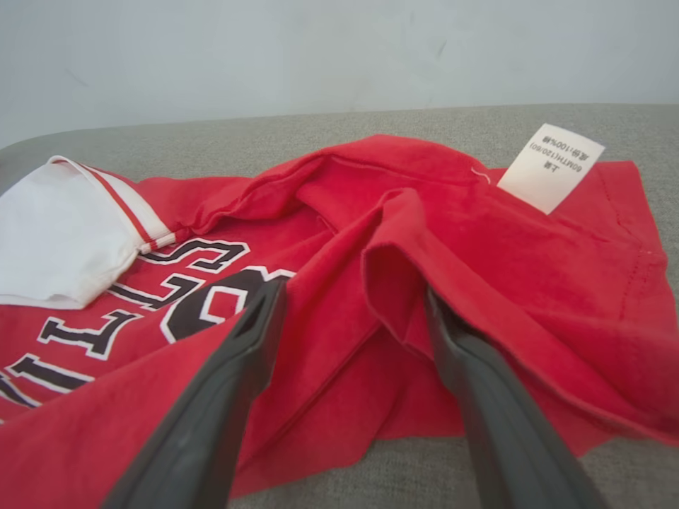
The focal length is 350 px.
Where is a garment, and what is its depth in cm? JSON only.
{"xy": [607, 375], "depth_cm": 10.2}
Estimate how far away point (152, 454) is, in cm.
5.7
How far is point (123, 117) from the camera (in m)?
0.533
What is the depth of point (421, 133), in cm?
25.3
